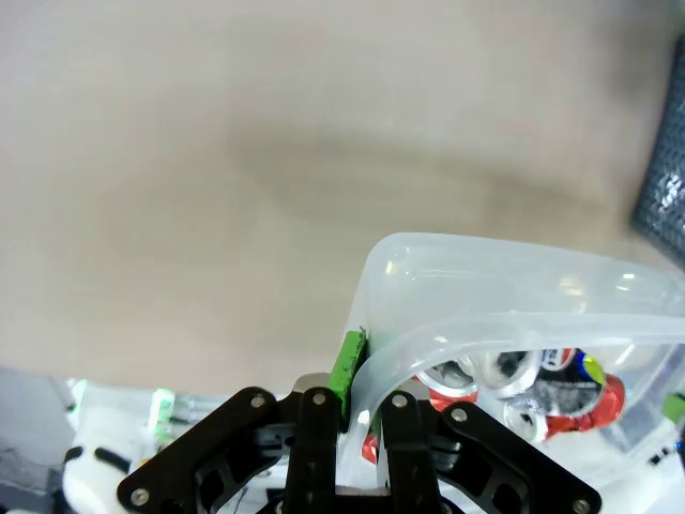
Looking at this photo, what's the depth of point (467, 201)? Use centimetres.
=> Point (467, 201) sits about 36.6 centimetres away.
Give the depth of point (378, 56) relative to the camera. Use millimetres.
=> Point (378, 56) sits about 288 millimetres away.
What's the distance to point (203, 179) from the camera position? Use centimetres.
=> It's about 31.5 centimetres away.
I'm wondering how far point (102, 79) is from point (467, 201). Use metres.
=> Looks like 0.355 metres.
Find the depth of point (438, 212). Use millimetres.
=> Estimated at 367 millimetres.
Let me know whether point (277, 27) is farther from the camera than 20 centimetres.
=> Yes.
